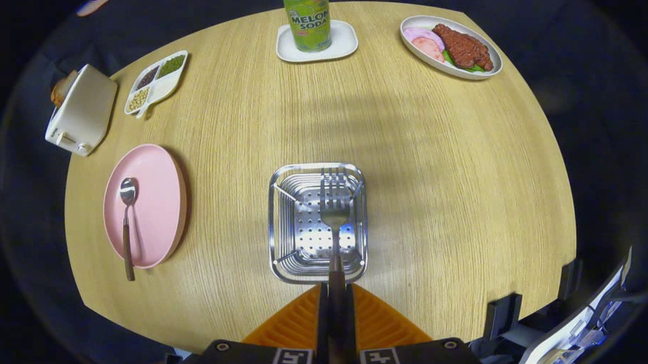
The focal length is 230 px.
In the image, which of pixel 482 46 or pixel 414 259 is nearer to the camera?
pixel 414 259

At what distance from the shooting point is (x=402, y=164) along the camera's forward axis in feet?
0.969

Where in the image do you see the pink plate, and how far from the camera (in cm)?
(156, 212), 29.8 cm

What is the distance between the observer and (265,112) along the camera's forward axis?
0.333 m

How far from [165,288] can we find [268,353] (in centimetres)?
34.1

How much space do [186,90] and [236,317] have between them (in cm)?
45.4

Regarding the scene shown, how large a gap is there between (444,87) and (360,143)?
0.644 feet

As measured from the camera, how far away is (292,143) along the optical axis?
0.314 m

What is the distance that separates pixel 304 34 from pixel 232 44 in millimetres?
201

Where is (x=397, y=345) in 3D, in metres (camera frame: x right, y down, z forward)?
(0.029, 0.076, 0.070)

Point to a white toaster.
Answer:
(82, 110)

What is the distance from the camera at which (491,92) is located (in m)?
0.318

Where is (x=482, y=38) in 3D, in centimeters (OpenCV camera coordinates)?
(33.4, -37.0, 32.6)

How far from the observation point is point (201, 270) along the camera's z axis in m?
0.278

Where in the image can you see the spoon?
(127, 212)

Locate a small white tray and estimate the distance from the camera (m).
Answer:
(340, 44), 0.364 m

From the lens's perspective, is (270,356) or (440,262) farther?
(440,262)

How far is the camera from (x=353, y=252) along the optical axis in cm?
26.9

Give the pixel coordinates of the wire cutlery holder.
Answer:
[283,241]

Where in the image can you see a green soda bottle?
(307, 11)

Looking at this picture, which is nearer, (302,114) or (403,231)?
(403,231)

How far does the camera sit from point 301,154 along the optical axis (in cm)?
30.9

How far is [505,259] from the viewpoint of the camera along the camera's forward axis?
0.245 metres
